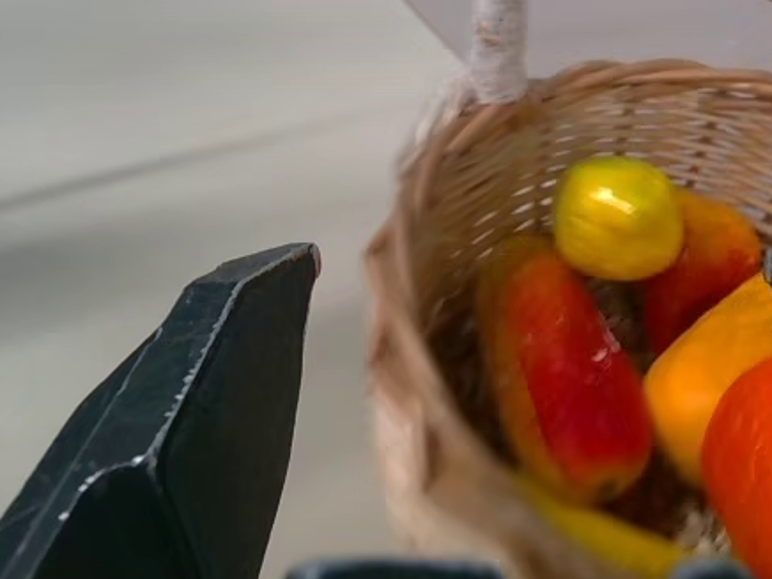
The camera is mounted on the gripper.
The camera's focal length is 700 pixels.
Question: For my lab report, what is the width of the small bright yellow lemon-like fruit @ (620, 216)?
Answer: 4.7 centimetres

Question: At what distance from the camera does the small bright yellow lemon-like fruit @ (620, 216) appear?
Answer: 24.9 centimetres

Question: I want to know how far the small bright yellow lemon-like fruit @ (620, 216) is from the elongated red-to-yellow mango-like fruit @ (555, 369).
Answer: 6.2 centimetres

